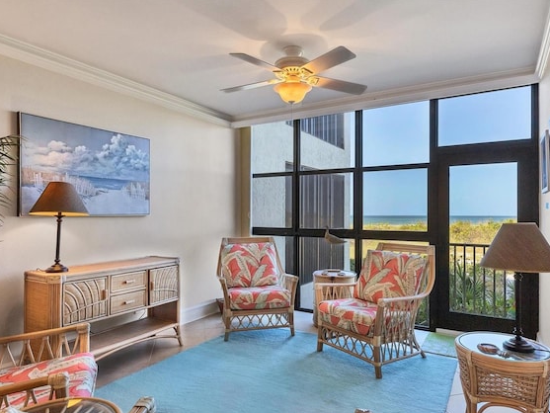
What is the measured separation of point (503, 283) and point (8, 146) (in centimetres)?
458

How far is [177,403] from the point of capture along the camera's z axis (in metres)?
2.44

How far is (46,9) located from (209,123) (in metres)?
2.44

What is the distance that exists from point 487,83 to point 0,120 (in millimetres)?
4238

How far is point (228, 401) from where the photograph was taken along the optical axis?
2.45m

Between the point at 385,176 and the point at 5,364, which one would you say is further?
the point at 385,176

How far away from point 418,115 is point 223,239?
2.64 meters

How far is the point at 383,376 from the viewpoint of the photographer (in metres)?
2.78

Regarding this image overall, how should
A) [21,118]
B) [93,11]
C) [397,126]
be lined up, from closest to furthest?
[93,11]
[21,118]
[397,126]

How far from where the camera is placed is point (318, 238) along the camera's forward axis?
4.64 metres

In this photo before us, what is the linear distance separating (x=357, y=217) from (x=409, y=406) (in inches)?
90.5

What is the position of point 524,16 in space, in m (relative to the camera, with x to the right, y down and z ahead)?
(1.71, -1.30, 2.37)

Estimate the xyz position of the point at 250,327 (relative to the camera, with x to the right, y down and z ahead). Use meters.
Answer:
(-0.25, 1.26, 3.73)

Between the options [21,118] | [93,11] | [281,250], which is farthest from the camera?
[281,250]

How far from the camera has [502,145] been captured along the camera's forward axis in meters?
3.46

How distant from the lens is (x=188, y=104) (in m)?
4.32

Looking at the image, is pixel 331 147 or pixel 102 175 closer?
pixel 102 175

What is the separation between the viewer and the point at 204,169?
464cm

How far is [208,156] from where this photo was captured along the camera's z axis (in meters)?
4.70

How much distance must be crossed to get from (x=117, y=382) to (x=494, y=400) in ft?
8.34

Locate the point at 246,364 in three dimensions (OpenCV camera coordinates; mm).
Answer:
(-242, 1349, 3057)

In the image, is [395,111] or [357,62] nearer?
[357,62]

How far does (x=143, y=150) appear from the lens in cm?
386
